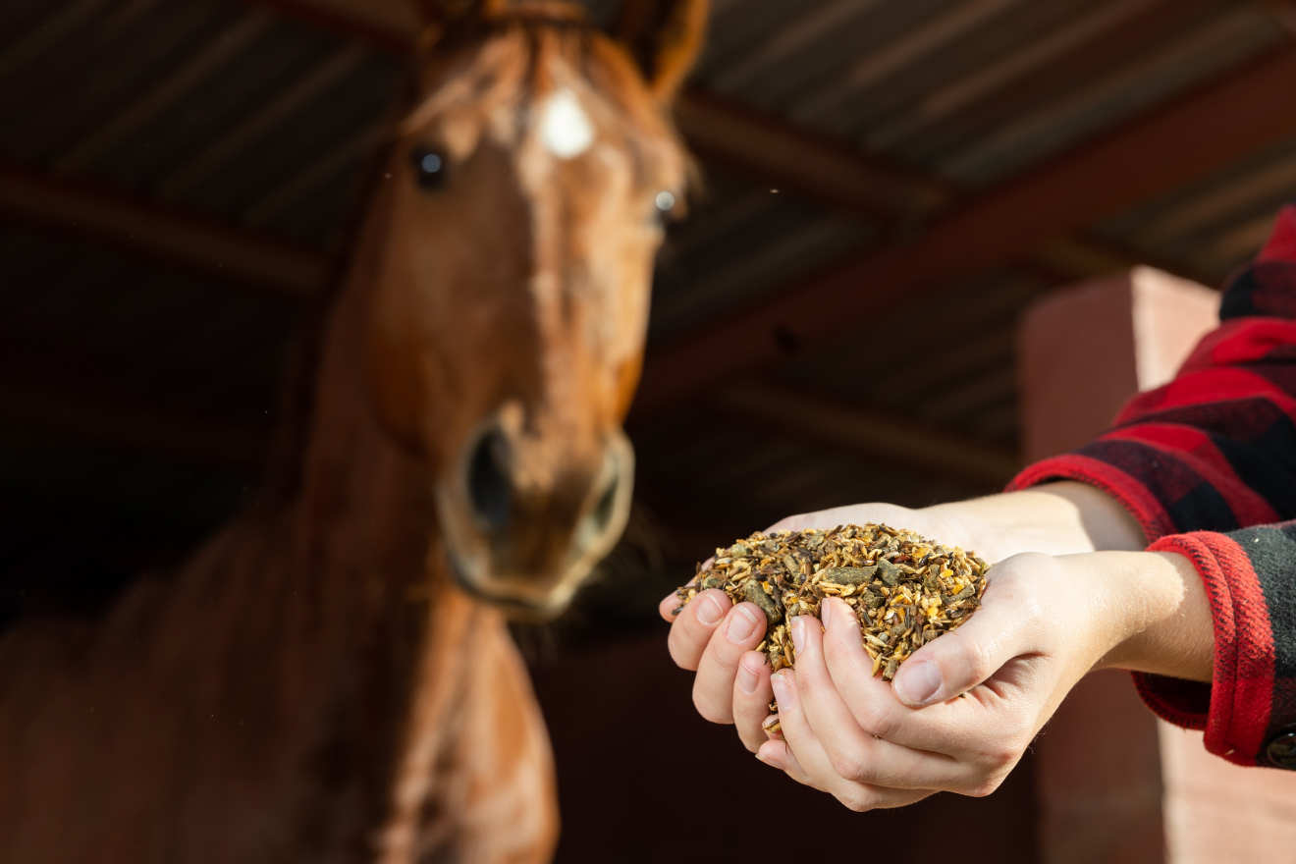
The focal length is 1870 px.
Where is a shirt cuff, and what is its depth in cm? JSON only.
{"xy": [1230, 661], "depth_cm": 78.5}
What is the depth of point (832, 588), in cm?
76.3
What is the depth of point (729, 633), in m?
0.774
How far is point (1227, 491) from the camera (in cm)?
91.4
